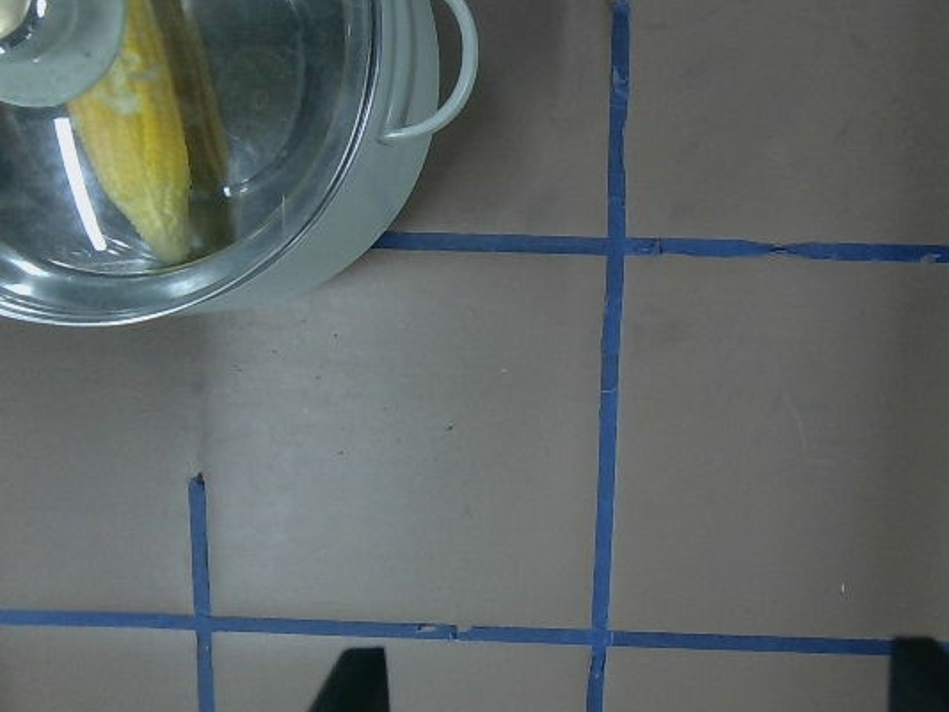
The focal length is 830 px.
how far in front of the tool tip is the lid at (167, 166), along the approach About 24.4 cm.
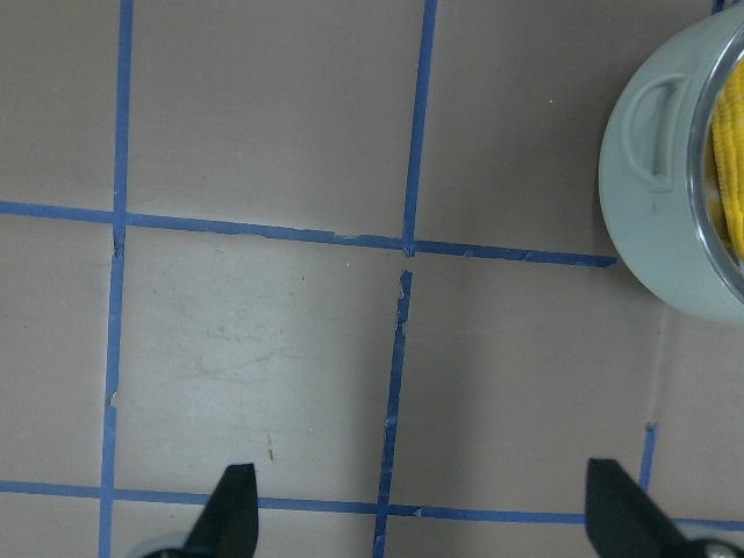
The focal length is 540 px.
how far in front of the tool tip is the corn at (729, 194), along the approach About 25.0 cm.
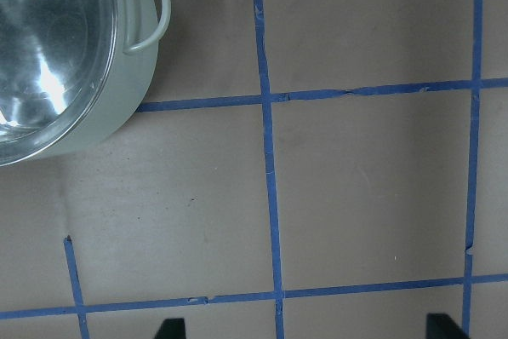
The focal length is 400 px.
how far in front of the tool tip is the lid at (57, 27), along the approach About 23.9 cm.
